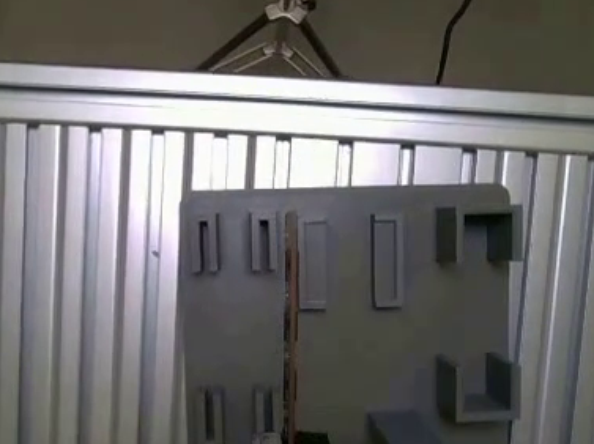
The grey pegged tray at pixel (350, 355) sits 39.4 centimeters from the camera.
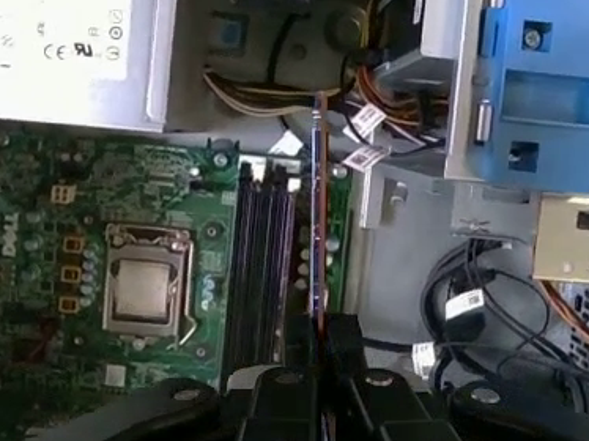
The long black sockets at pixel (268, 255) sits 37.4 centimeters from the camera.
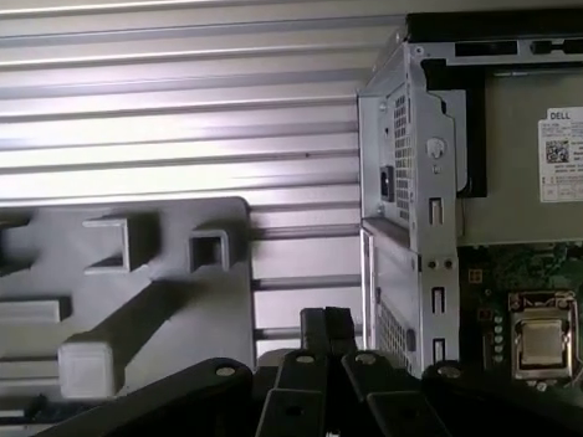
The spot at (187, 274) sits 37.8 centimeters from the camera.
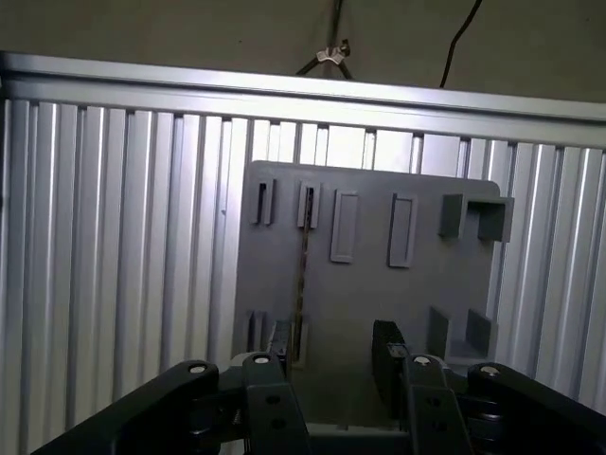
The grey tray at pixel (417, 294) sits 30.8 centimeters from the camera.
